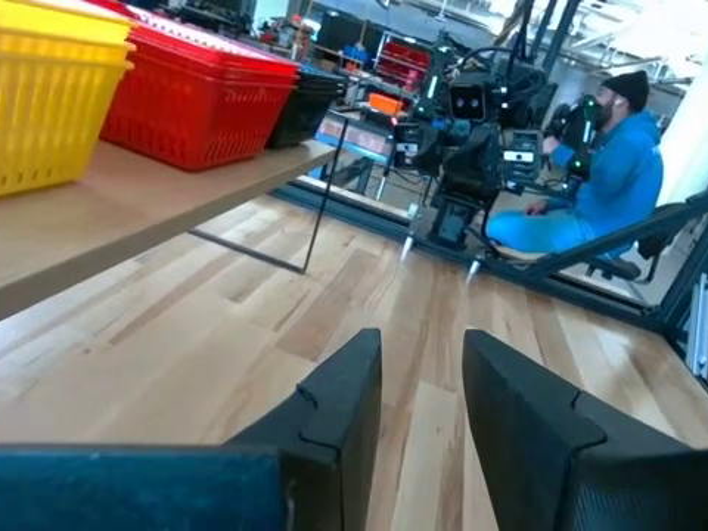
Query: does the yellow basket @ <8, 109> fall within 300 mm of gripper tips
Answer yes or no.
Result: Yes.
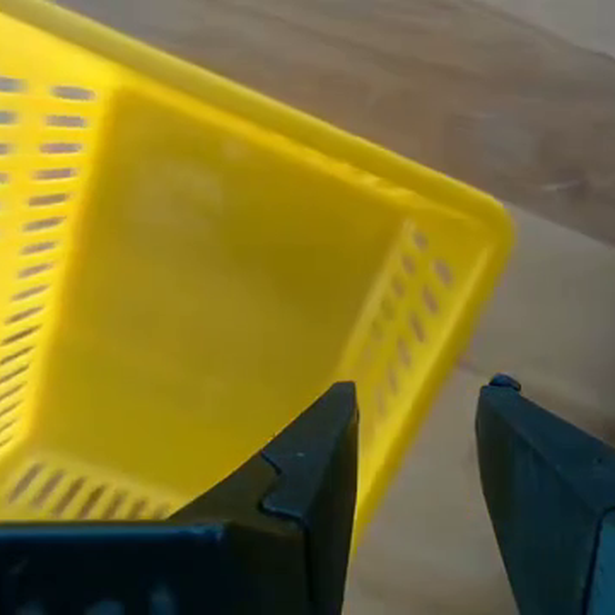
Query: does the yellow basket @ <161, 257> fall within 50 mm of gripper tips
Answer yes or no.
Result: No.
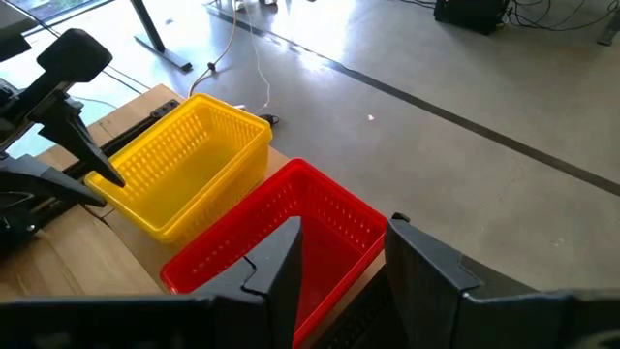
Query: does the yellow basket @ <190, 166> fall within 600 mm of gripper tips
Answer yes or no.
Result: Yes.
